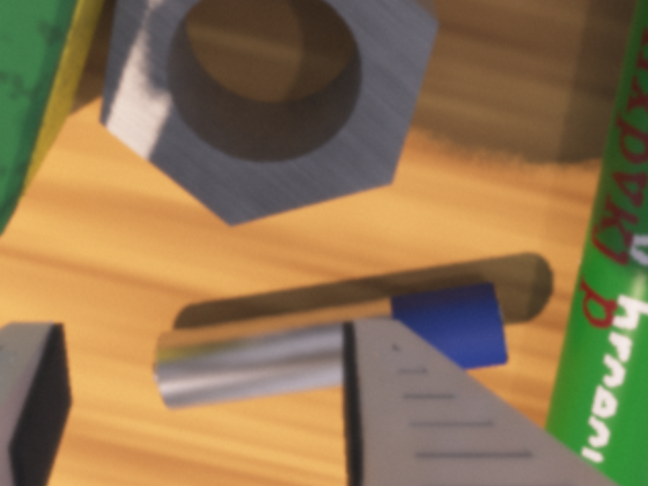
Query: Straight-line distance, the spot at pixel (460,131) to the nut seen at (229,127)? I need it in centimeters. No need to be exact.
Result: about 3 cm
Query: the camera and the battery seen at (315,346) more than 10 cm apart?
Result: yes
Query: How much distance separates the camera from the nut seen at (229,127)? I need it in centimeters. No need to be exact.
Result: about 12 cm
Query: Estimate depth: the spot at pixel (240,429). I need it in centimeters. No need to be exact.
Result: about 16 cm
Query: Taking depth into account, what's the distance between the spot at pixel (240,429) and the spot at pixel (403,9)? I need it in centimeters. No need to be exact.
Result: about 7 cm
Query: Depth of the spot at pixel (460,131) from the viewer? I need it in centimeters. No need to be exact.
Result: about 13 cm
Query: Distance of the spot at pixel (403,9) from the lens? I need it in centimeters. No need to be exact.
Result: about 11 cm
